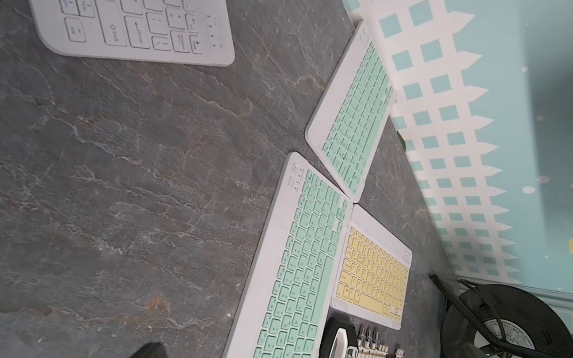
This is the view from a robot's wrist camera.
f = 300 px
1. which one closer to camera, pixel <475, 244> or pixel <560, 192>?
It looks like pixel <560, 192> is nearer.
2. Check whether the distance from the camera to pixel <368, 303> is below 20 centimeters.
No
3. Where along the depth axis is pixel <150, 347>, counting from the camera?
Roughly 9.7 centimeters.
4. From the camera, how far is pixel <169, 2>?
Somewhere near 26.3 centimeters.
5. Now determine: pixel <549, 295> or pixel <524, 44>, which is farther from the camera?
Pixel <549, 295> is the farther one.
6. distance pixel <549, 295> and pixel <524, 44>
My estimate is 68.5 centimeters.
